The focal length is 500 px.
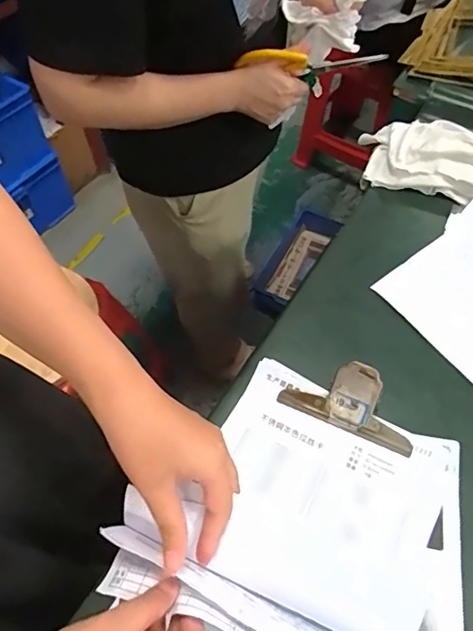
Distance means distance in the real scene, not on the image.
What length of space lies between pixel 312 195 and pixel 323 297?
1136mm

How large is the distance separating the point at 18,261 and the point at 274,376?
11.83 inches

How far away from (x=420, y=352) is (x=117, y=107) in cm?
45.1

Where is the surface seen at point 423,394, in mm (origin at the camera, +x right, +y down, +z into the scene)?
(197, 83, 517)

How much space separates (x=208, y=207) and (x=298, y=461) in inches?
16.05

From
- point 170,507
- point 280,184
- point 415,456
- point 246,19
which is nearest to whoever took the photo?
point 170,507

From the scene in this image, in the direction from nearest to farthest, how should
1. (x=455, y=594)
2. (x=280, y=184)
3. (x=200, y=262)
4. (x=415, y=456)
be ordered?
(x=455, y=594) < (x=415, y=456) < (x=200, y=262) < (x=280, y=184)

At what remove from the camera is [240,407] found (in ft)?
1.718

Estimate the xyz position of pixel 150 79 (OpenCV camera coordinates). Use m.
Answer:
(-0.098, -0.271, 0.562)

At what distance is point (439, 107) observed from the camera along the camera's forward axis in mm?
758

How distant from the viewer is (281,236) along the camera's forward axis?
157.6 centimetres

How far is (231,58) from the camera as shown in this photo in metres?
0.585

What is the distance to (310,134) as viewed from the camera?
1.625 metres

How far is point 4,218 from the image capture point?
12.11 inches

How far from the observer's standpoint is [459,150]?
0.650 meters

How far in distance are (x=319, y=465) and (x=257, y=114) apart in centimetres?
43.8

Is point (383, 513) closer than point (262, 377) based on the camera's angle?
Yes

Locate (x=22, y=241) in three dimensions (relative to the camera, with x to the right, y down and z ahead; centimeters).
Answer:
(-13.1, -4.6, 31.2)

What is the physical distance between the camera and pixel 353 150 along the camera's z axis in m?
1.570

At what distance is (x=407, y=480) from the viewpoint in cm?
47.9

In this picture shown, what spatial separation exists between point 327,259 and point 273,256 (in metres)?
0.912

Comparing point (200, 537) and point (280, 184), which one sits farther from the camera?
point (280, 184)
